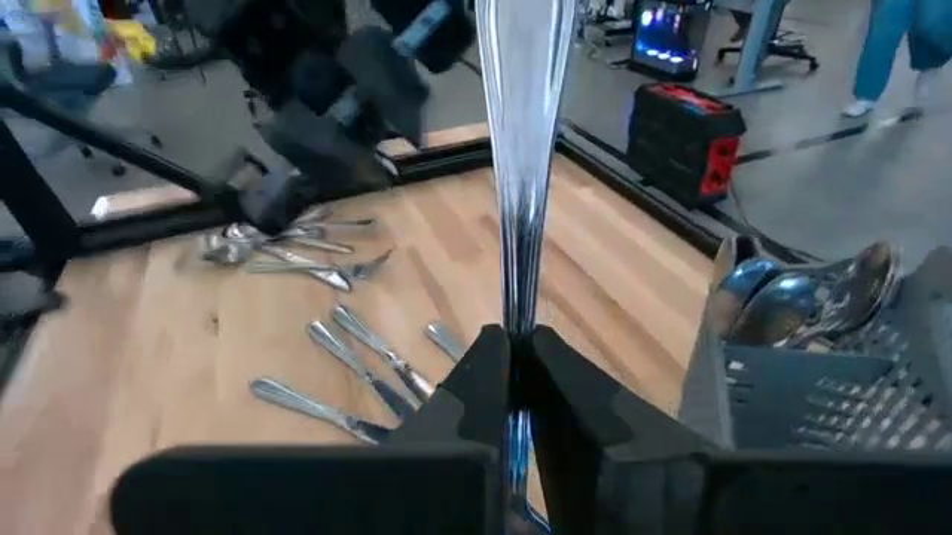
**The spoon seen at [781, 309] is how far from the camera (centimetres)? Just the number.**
26

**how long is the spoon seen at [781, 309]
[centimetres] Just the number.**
5

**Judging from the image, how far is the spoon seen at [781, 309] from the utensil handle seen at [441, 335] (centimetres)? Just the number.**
29

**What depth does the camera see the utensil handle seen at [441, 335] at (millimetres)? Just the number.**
471

